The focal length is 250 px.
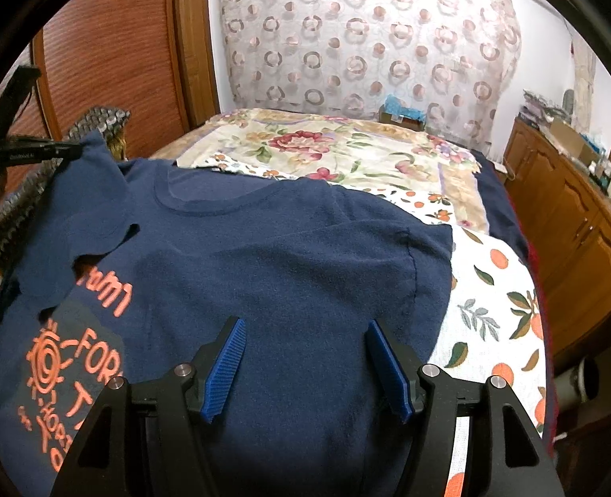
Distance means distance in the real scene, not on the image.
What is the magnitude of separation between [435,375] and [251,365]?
91 millimetres

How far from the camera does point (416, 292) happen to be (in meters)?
0.135

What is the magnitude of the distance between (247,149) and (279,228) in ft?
2.655

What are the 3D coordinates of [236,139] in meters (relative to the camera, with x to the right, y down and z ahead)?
(-0.295, -0.472, 0.961)

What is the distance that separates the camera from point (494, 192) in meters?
0.751

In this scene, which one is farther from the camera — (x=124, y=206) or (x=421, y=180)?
(x=421, y=180)

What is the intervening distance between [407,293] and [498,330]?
7.6cm

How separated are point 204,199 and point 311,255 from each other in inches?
5.23

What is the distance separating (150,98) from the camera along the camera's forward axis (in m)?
0.788

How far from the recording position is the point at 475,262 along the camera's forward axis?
0.160 metres

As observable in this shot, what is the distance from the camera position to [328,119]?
3.636 ft

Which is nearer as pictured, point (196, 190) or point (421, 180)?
point (196, 190)

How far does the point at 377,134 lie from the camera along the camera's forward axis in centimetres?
100.3

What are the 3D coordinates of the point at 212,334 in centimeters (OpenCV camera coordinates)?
(-5.3, 4.8, 12.8)

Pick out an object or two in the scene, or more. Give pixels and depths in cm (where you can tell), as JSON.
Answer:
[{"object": "navy T-shirt", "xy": [268, 246], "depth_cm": 16.8}, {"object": "wooden cabinet", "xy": [578, 227]}, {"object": "orange-fruit sheet", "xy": [495, 306], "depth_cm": 13.2}]

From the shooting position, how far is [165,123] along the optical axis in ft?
3.093

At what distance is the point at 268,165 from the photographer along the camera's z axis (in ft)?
2.561
